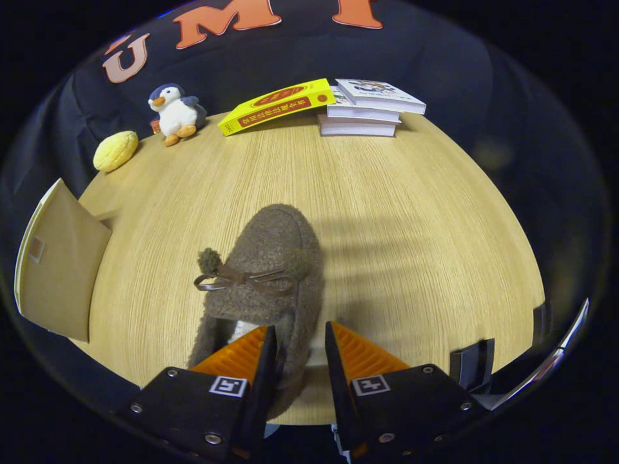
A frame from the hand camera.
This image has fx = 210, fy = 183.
The image puts the surface at (x=284, y=332) at a depth of 12.8 cm.
Checking the surface at (x=330, y=281) against the surface at (x=416, y=187), the one with less depth is the surface at (x=330, y=281).
The camera sees the surface at (x=220, y=205) at a depth of 28.6 cm.
By my estimate, the surface at (x=275, y=239) is 16.4 cm from the camera.
The image puts the surface at (x=455, y=174) at a depth of 30.7 cm.
Relative to the camera, the surface at (x=401, y=290) sits at a depth of 19.9 cm.
